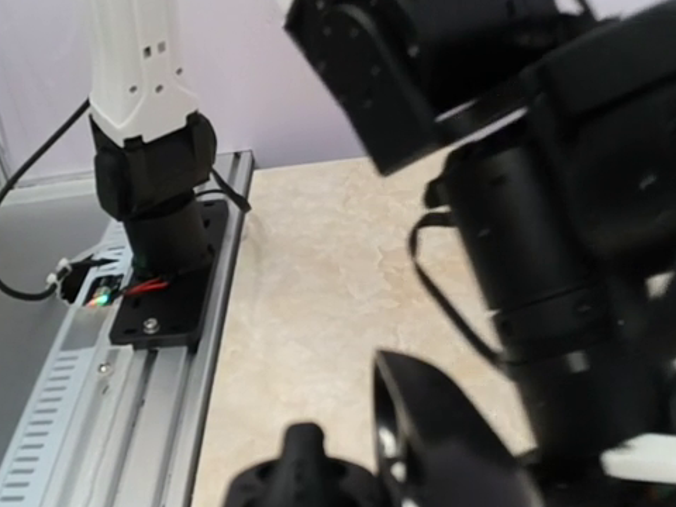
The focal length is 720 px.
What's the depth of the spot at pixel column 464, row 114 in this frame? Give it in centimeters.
21.8
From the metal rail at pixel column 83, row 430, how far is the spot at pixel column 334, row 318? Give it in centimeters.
19.0
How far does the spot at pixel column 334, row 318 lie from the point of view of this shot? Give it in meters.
0.514
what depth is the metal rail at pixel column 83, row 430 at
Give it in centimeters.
44.2
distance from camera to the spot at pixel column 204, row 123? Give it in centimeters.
50.8
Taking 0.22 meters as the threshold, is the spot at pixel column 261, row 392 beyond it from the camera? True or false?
true
